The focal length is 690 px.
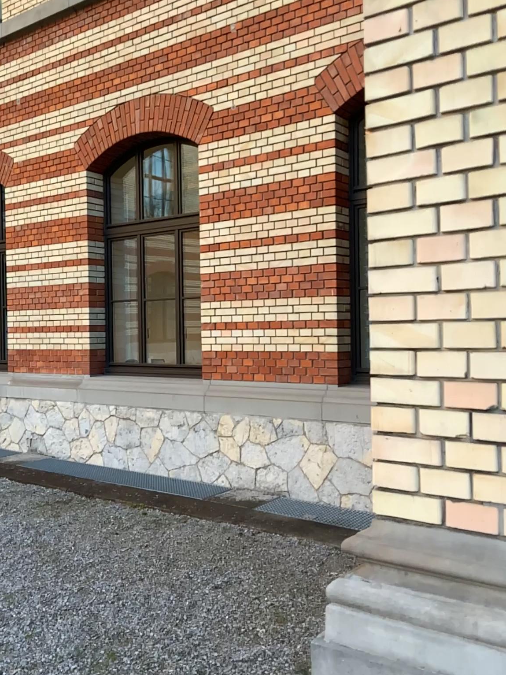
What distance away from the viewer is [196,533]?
5014 millimetres

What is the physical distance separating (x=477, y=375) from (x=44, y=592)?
10.9 feet

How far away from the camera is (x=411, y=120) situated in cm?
168

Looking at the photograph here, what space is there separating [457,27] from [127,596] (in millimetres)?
3461

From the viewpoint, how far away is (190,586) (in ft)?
13.5

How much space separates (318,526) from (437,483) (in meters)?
3.35

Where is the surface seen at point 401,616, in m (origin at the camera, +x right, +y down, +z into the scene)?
(0.35, 0.65, 1.63)

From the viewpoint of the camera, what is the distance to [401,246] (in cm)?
172

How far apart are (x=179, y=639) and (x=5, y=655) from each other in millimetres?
833

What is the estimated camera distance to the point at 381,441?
5.82ft

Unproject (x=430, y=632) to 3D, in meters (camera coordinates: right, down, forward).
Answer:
(0.40, 0.67, 1.59)

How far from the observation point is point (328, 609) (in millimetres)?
1754

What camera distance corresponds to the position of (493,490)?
1581 mm

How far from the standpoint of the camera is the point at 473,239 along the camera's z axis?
5.25 feet

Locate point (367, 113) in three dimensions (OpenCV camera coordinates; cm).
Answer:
(30, -57, 177)

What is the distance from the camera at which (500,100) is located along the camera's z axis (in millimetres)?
1546
